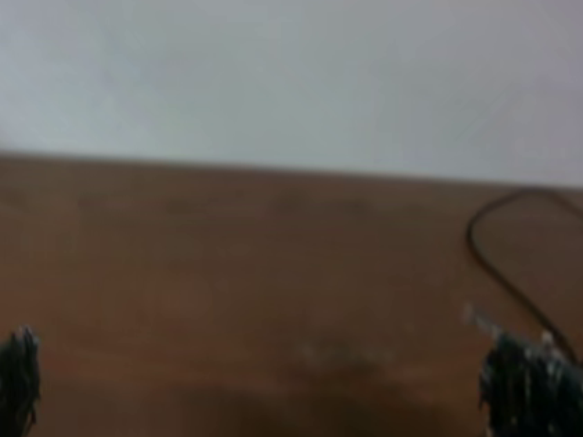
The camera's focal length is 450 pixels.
Estimate the distance between the camera and pixel [315, 156]. Answer in a sentence. The depth is 62.6 cm.
Is pixel [186, 181] less than 24 cm away from where the picture was taken? no
Measure how far pixel [244, 73] and pixel [186, 181] are from each other. Tell me briefly. ~15.5 cm
please estimate depth for pixel [198, 365]
Tell me briefly. Roughly 35.8 cm.
Estimate the real-world distance between pixel [220, 65] and pixel [198, 365]. Tell me briefly. Looks like 36.1 cm.
